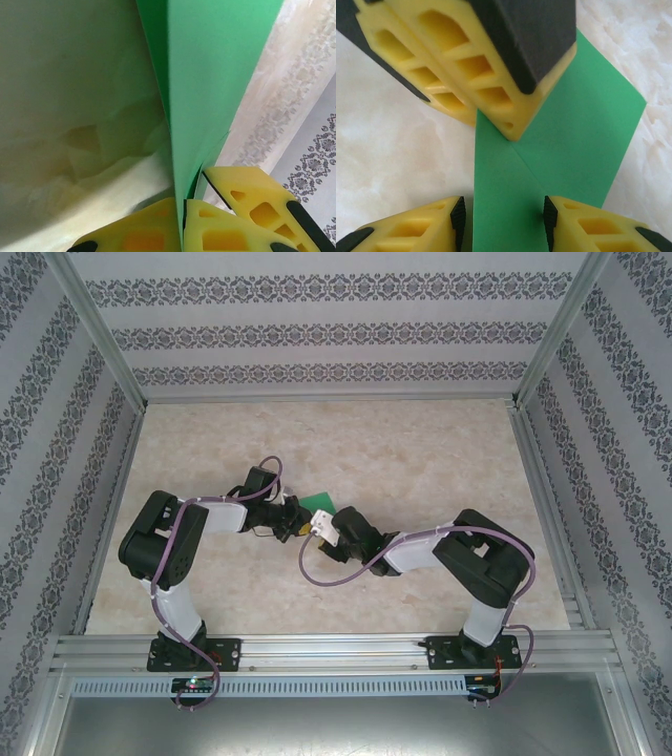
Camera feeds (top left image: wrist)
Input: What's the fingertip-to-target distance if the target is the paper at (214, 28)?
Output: 6.2 cm.
